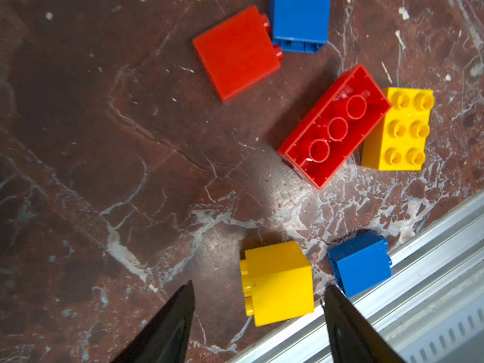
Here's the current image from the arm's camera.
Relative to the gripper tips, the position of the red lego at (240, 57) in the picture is higher.
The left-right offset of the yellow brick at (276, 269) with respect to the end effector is 1.2 centimetres right.
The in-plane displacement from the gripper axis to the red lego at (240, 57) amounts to 0.8 centimetres left and 9.4 centimetres up.
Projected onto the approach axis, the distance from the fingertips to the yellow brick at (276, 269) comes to 2.8 centimetres.
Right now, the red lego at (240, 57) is 11.6 centimetres from the gripper tips.
